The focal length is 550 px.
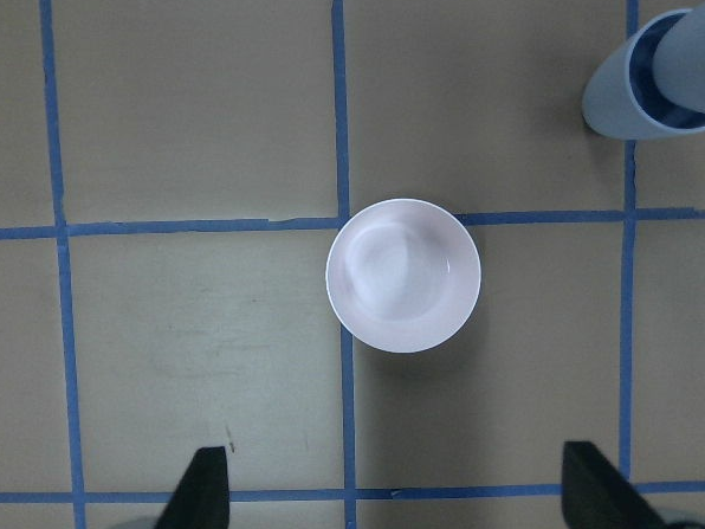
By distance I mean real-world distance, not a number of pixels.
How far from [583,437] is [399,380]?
0.169 m

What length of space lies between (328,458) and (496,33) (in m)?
0.388

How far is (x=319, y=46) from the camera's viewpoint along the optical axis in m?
0.448

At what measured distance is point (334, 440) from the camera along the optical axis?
1.580ft

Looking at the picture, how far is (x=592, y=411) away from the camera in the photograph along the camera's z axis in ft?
1.566

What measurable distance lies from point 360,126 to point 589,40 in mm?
201

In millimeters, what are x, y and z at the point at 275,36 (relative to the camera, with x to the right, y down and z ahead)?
(-64, -188, 447)

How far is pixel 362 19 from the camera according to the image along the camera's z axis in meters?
0.446

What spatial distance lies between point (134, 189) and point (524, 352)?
0.360m

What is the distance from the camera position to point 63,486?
48.7 cm

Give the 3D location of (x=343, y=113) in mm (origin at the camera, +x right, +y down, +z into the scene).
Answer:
(-7, -126, 454)

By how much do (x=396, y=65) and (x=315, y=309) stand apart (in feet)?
0.706

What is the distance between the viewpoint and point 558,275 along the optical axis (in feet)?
1.529

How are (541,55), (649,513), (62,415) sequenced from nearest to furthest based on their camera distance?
(649,513) < (541,55) < (62,415)

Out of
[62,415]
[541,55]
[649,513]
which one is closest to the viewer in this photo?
[649,513]

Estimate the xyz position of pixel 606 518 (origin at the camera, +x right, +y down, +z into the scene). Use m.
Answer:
(0.056, 0.056, 0.121)

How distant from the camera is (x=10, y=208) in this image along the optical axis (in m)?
0.463

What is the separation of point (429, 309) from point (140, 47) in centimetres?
32.5

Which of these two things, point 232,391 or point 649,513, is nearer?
point 649,513

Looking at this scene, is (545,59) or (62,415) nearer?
(545,59)

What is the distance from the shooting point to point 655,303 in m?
0.468

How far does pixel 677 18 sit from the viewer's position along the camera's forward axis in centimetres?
35.0
